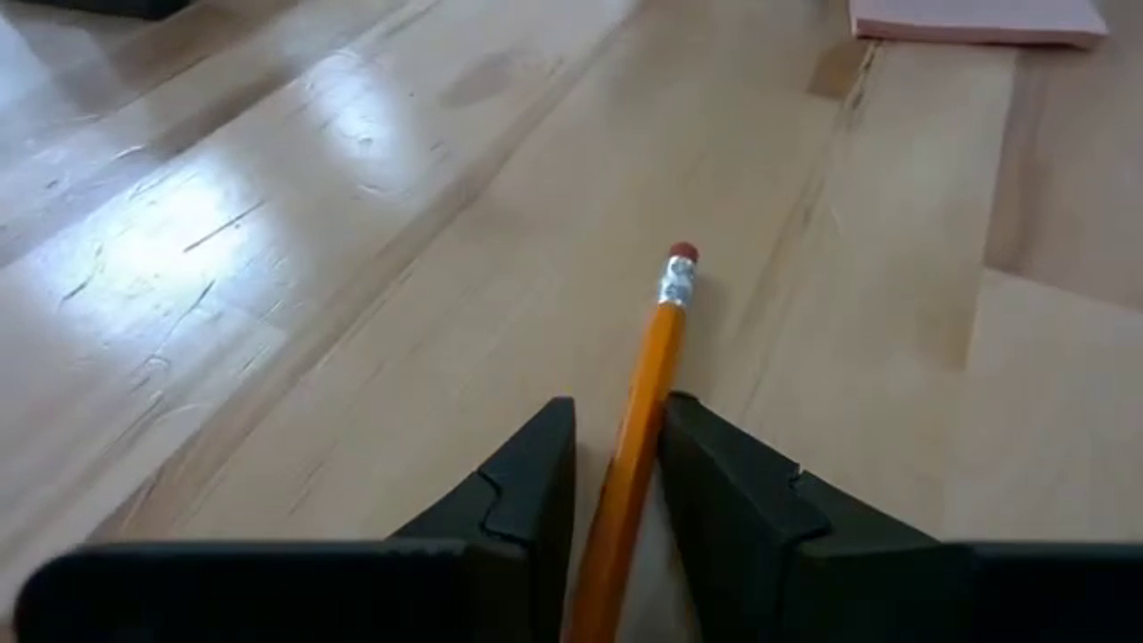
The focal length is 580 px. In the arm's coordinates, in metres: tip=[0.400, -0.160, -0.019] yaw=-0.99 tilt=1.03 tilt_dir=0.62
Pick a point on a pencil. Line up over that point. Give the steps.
Pencil: pixel (643, 429)
Spot straight below the gripper: (629, 427)
Offset right in the image ≈ 0.002 m
Offset up in the image ≈ -0.005 m
Image right, in the arm's axes = (cos(yaw), sin(yaw)) = (cos(-0.99), sin(-0.99)) = (0.549, -0.836)
Image up, in the arm's axes = (-sin(yaw), cos(yaw)) = (0.836, 0.549)
Move = offset right × image right + offset up × image up = 0.002 × (0.549, -0.836) + (-0.005) × (0.836, 0.549) = (-0.003, -0.004) m
Goal = tip + move = (0.400, -0.160) + (-0.003, -0.004) = (0.397, -0.164) m
Length of the move = √((-0.003)² + (-0.004)²) = 0.005 m
Already lined up (within 0.02 m)? 0.005 < 0.02, so yes
